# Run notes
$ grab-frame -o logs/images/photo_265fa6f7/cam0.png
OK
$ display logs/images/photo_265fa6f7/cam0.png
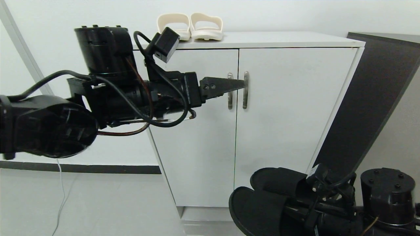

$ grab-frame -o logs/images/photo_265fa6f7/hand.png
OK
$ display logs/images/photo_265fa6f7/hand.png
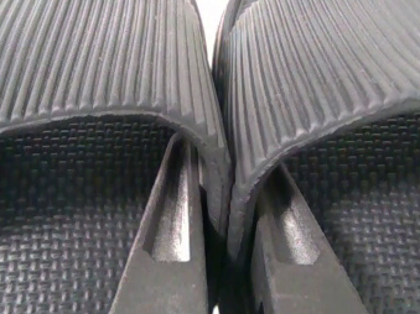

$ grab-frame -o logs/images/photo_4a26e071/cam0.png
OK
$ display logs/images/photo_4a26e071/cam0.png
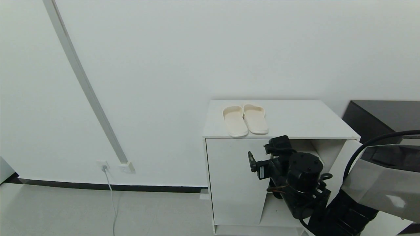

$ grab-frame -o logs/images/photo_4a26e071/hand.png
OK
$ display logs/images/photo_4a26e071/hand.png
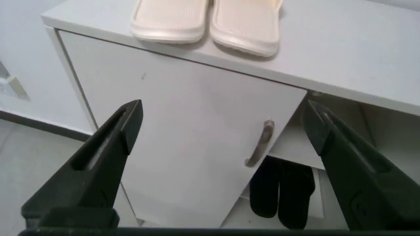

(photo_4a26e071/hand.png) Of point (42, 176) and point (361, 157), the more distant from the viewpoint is point (42, 176).
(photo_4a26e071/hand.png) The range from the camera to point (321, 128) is 105 millimetres.
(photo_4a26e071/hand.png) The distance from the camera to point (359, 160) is 80 millimetres.
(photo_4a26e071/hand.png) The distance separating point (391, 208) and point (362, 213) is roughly 15 millimetres.
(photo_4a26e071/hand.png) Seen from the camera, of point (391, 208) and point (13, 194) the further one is point (13, 194).
